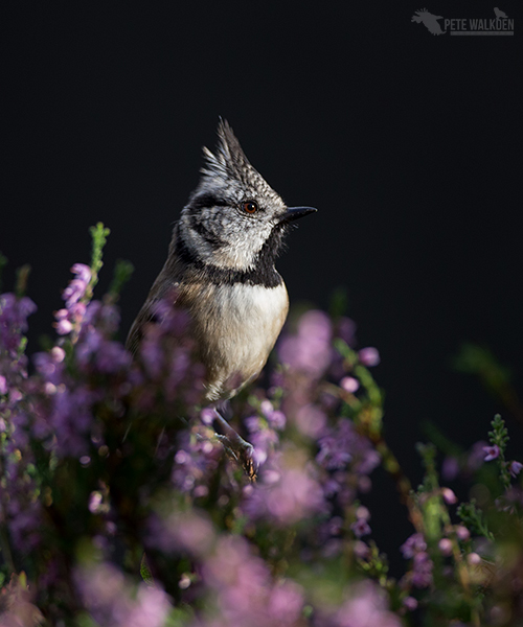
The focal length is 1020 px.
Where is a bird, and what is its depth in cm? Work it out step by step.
Pixel: (226, 275)
Opposite edges: (226, 121), (245, 466)
Apparent size = sqrt((245 - 226)**2 + (466 - 121)**2) = 346 px
Real size ~ 10.0 cm
Distance = focal length * real size / apparent size = 1020 * 10.0 / 346 = 29.5 cm
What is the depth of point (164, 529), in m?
0.17
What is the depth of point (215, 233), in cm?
29.8
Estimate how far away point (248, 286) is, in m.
0.29
